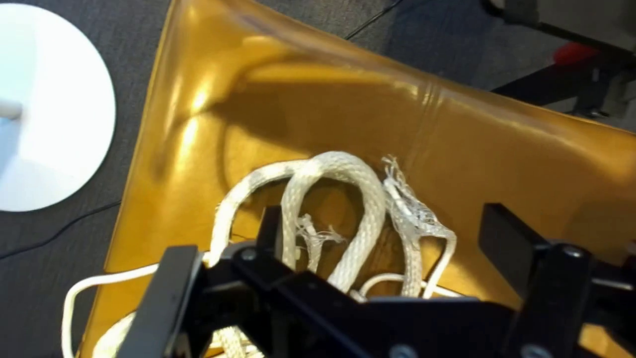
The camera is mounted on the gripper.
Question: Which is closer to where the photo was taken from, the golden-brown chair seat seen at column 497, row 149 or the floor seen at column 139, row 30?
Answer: golden-brown chair seat

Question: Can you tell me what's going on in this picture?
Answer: A dark gripper is positioned over frayed white rope lying on a shiny golden-brown surface, with a round white object and dark floor nearby.

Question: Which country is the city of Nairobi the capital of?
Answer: Kenya

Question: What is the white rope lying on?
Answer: It is lying on a shiny golden-brown surface.

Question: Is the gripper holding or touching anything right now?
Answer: Its jaws are open near the white rope, but I can't tell for sure whether they are touching it.

